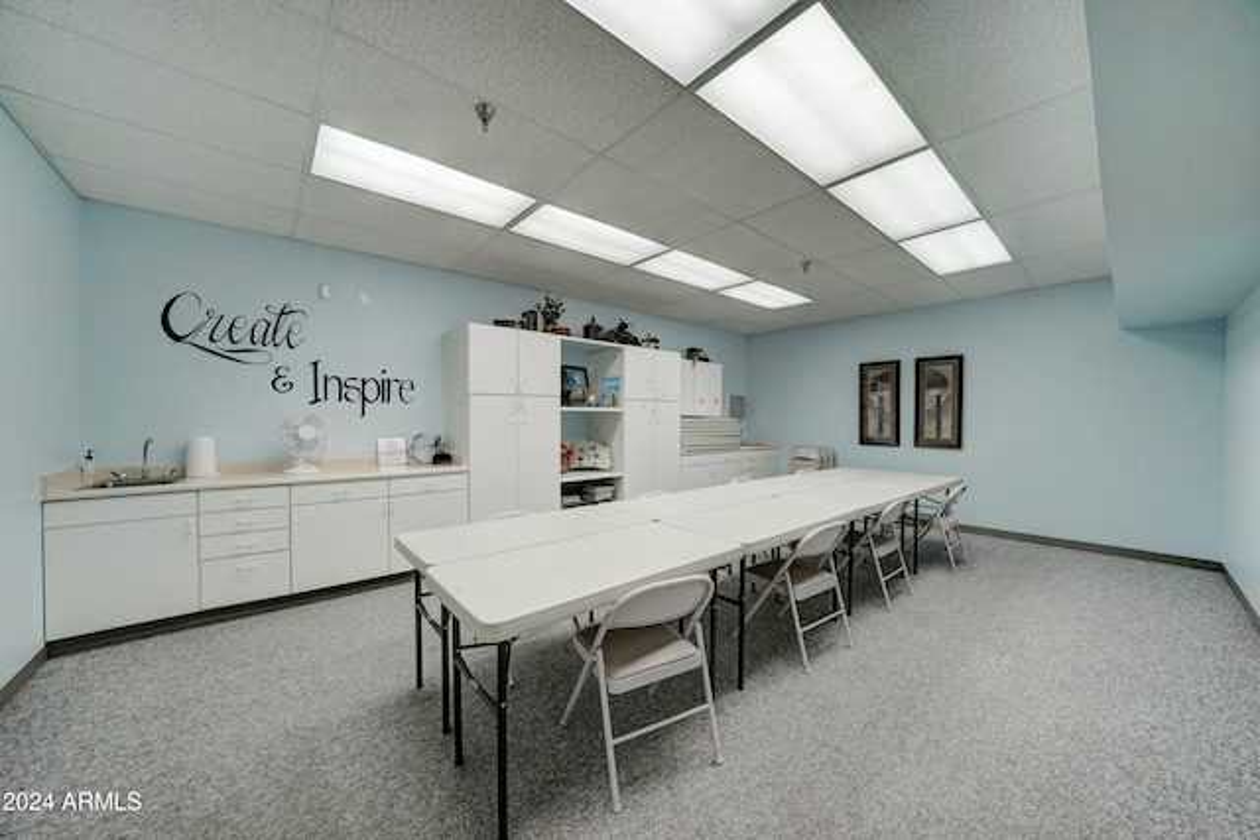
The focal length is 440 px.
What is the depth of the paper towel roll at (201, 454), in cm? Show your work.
Opposite edges: (201, 435), (201, 478)
True size ≈ 29.2 cm
Size in the image = 478 − 435 = 43 px
Distance = focal length × true size ÷ size in the image = 440 × 29.2 ÷ 43 = 298.8 cm
